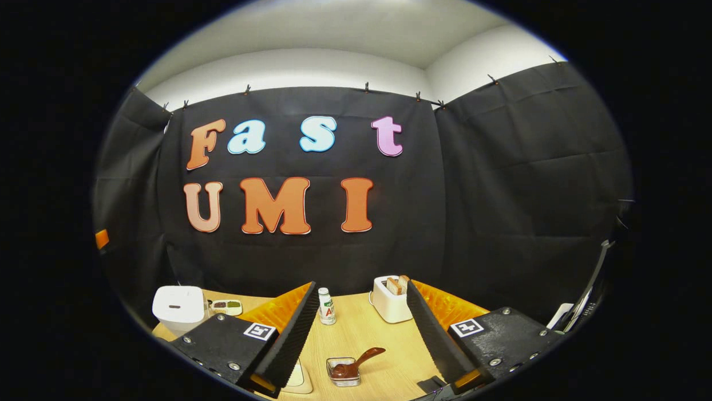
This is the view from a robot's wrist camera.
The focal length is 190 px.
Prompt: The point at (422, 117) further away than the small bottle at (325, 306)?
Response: Yes.

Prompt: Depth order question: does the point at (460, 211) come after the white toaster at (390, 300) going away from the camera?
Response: Yes.

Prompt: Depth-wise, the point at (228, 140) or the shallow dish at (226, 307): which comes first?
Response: The shallow dish at (226, 307).

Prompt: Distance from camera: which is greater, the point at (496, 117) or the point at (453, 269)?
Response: The point at (453, 269).

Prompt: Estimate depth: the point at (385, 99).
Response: About 103.1 cm.

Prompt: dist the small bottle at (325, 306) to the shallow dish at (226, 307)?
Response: About 50.0 cm.

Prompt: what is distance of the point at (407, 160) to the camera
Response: About 103.0 cm.

